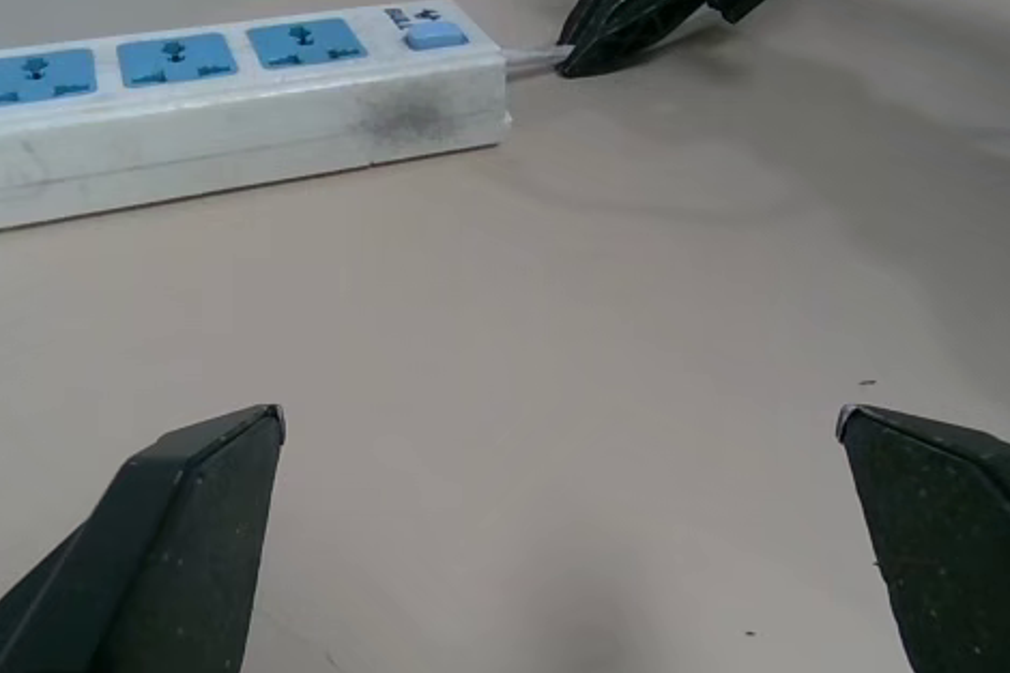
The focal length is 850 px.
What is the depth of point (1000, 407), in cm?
21.0
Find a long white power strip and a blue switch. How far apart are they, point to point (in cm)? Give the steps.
Long white power strip: at (69, 130), depth ≈ 23.5 cm
Blue switch: at (426, 35), depth ≈ 27.4 cm
Gap across the image ≈ 10.6 cm
Depth gap = 27.4 − 23.5 = 3.9 cm
Total distance = √(gap across the image² + depth gap²) = √(10.6² + 3.9²) = 11.3 cm
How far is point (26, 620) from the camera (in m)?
0.061
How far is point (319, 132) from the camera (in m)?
0.266
